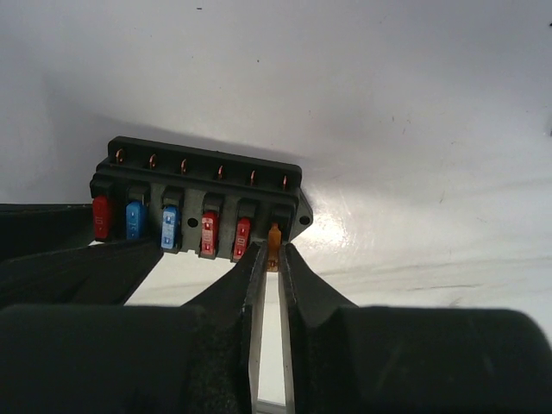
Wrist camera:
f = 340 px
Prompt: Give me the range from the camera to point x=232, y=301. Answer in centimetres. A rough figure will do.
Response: About 8 cm

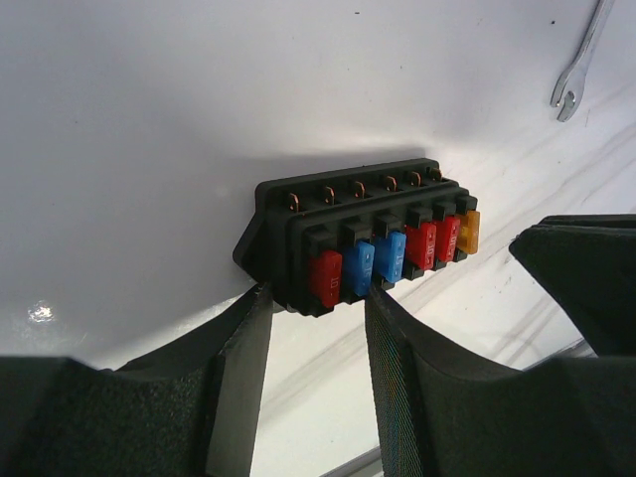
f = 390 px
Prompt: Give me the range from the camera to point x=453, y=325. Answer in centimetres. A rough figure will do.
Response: About 27 cm

